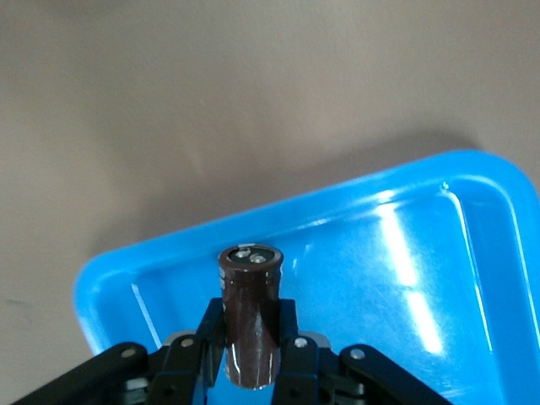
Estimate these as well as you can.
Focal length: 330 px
Question: Let me know the length of the dark brown electrolytic capacitor. [centimeters]
Answer: 6.6cm.

Question: Can I get the width of the dark brown electrolytic capacitor, in centimeters?
Answer: 2.5cm.

Question: Tell me the distance between the camera and the dark brown electrolytic capacitor. [centimeters]
Answer: 14.1cm.

